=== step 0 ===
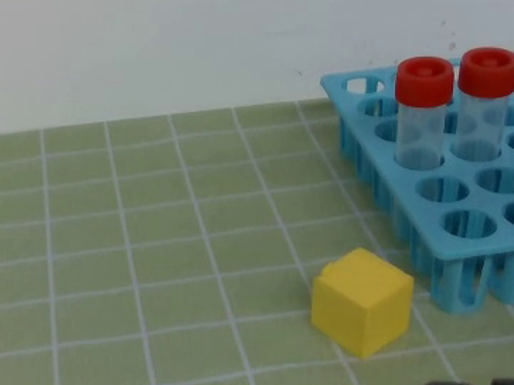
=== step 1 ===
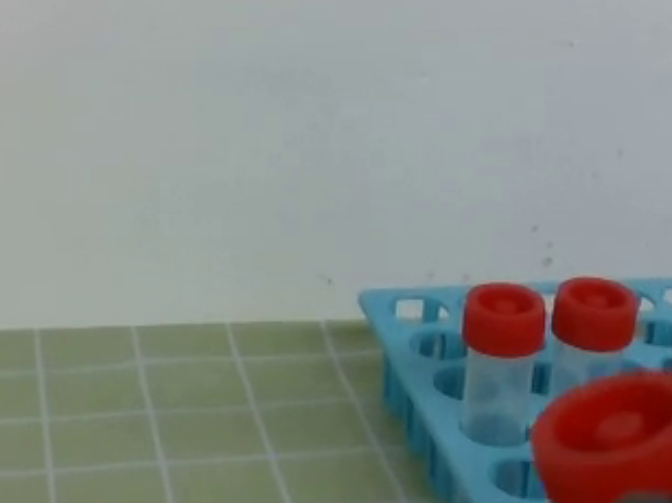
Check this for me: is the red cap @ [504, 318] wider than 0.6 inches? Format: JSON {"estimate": true}
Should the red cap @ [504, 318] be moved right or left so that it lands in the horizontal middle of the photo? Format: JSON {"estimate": "left"}
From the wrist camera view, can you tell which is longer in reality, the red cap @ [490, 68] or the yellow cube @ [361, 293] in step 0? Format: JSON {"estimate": "yellow cube"}
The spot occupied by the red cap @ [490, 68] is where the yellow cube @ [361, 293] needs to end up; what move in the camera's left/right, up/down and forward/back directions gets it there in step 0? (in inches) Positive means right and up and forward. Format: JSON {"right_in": 2.9, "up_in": 4.6, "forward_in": 1.1}
